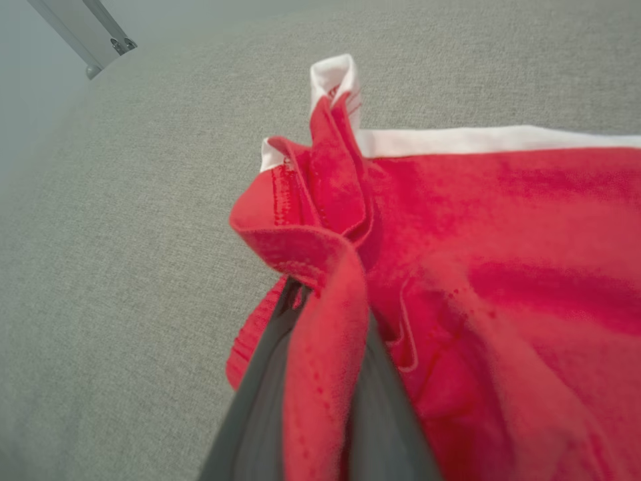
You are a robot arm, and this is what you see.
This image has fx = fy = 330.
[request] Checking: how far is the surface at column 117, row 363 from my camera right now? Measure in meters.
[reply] 0.198
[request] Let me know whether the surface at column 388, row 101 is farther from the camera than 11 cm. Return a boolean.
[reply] true
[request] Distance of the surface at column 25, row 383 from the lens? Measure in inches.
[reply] 8.7
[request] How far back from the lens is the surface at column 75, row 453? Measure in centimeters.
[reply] 18.4
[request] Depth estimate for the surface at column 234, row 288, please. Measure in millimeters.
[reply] 192
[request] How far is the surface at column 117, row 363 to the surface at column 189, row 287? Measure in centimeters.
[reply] 6.5
